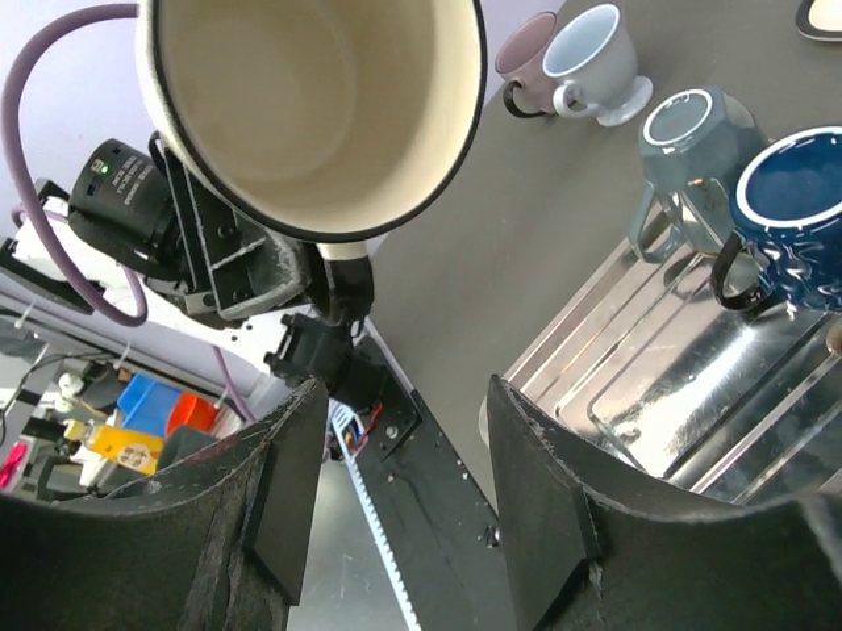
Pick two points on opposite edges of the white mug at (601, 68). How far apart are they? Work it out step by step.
Physical size ≈ 8.3 cm
Edge pixels: (559, 87), (636, 53)
Apparent size = sqrt((636 - 559)^2 + (87 - 53)^2) = 84 px
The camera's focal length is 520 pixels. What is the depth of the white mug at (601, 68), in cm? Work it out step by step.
Depth = focal length * physical size / apparent size = 520 * 8.3 / 84 = 51.4 cm
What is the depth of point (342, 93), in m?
0.199
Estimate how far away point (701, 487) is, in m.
0.341
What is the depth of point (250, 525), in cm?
7.7
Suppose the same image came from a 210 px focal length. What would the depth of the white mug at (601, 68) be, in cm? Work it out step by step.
Depth = focal length * physical size / apparent size = 210 * 8.3 / 84 = 20.8 cm
